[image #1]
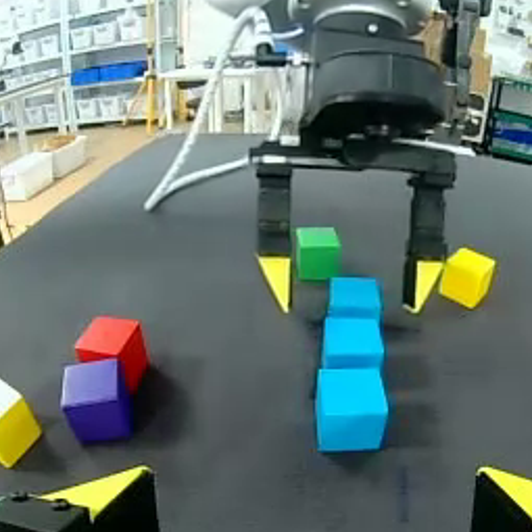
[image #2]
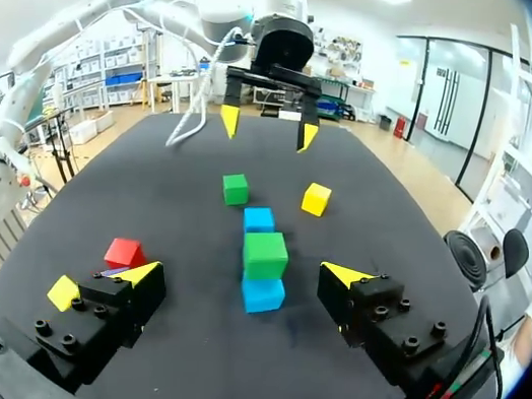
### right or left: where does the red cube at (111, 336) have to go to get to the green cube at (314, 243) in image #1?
right

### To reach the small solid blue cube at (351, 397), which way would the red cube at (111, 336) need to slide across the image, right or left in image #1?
right

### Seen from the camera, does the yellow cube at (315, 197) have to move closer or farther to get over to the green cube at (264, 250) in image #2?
closer

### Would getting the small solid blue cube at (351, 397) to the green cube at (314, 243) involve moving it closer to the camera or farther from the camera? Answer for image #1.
farther

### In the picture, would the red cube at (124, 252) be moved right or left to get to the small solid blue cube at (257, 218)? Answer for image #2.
right

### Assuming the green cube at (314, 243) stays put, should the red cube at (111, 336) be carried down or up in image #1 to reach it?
up

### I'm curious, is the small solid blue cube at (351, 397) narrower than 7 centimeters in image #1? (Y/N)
Y

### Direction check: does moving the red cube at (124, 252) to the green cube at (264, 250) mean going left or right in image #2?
right

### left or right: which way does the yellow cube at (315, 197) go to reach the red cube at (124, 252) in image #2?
left

